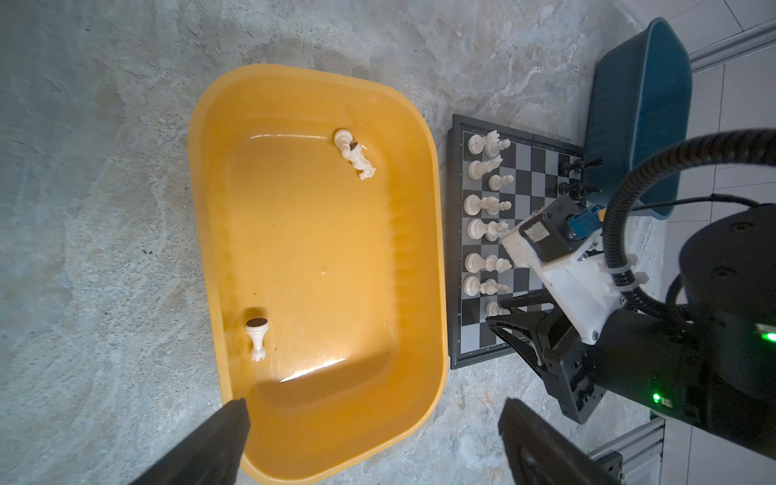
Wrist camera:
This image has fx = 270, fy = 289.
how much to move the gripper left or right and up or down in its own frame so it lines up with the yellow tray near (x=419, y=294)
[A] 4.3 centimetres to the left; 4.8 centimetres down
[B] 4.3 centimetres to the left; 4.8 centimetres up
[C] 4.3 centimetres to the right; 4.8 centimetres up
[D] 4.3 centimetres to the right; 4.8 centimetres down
D
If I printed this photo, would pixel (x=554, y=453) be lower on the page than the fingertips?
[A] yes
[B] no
A
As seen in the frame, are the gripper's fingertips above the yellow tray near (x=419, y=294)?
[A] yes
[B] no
B
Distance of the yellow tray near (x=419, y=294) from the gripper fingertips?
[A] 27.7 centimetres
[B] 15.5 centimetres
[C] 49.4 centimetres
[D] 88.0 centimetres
B
